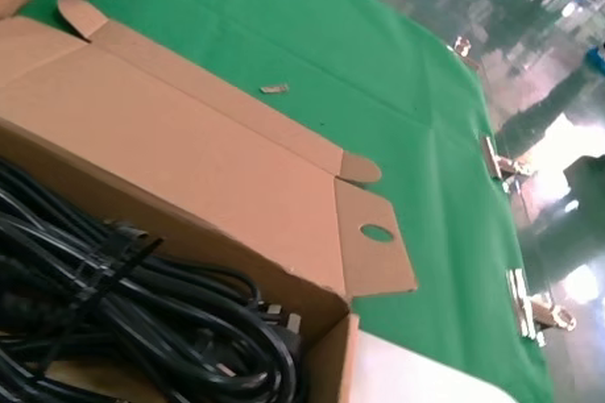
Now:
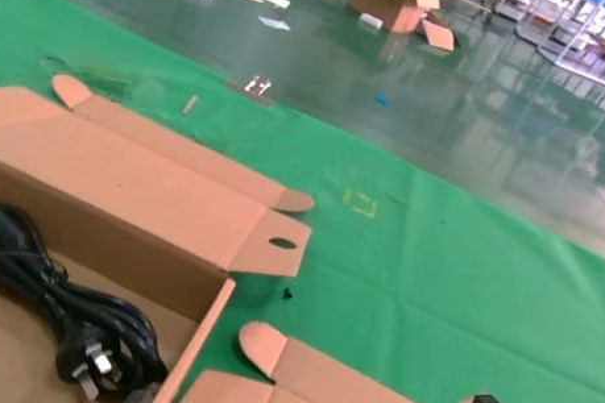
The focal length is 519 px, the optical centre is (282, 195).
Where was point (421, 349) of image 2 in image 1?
[236, 51]
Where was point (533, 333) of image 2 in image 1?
[343, 62]
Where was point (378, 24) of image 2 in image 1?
out of view
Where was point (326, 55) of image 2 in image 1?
out of view
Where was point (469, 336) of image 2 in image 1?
[284, 52]
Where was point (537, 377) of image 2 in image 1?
[337, 87]
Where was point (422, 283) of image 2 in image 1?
[250, 11]
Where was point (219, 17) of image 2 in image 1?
out of view
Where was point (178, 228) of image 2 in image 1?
out of view
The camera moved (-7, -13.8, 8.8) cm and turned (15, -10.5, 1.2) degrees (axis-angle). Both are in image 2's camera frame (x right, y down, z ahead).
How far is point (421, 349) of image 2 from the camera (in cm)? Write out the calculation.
In image 1: (236, 51)
Lens distortion: small
With the camera's turn undone = (236, 51) rotated by (-15, 10.5, -1.2) degrees = (330, 191)
Parallax in y = 191 - 349 = -158 px
Pixels from centre = 191 - 195 = -4 px
Depth = (focal length * move down - pixels from centre * move ahead) / parallax = (519 * (-13.8) - (-4) * 8.8) / (-158) = (-7162.2 - (-35.2)) / (-158) = -7127 / (-158) = 45.1 cm
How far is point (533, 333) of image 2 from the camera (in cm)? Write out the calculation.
In image 1: (343, 62)
Lens distortion: small
With the camera's turn undone = (343, 62) rotated by (-15, 10.5, -1.2) degrees = (438, 196)
Parallax in y = 196 - 333 = -137 px
Pixels from centre = 196 - 195 = 1 px
Depth = (focal length * move down - pixels from centre * move ahead) / parallax = (519 * (-13.8) - 1 * 8.8) / (-137) = (-7162.2 - 8.8) / (-137) = -7171 / (-137) = 52.3 cm
